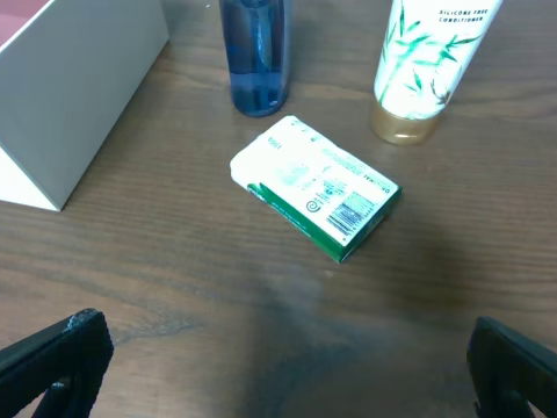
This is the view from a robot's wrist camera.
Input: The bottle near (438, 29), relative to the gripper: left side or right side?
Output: Right.
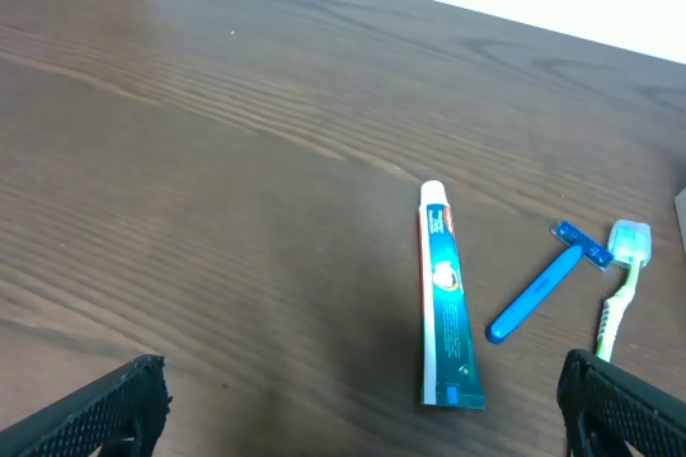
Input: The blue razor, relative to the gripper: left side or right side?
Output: Right.
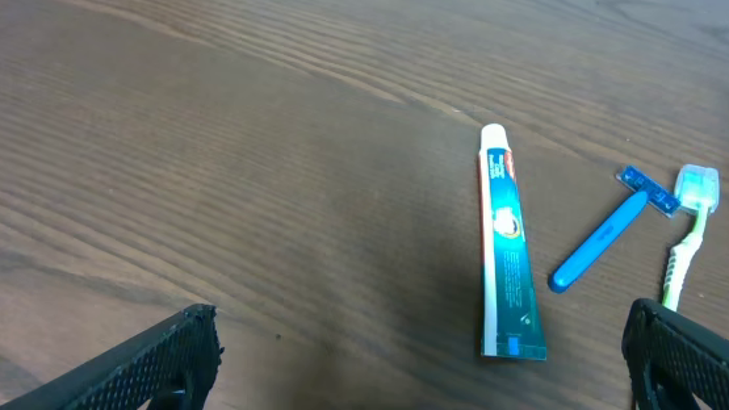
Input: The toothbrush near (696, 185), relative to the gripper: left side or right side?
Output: Right.
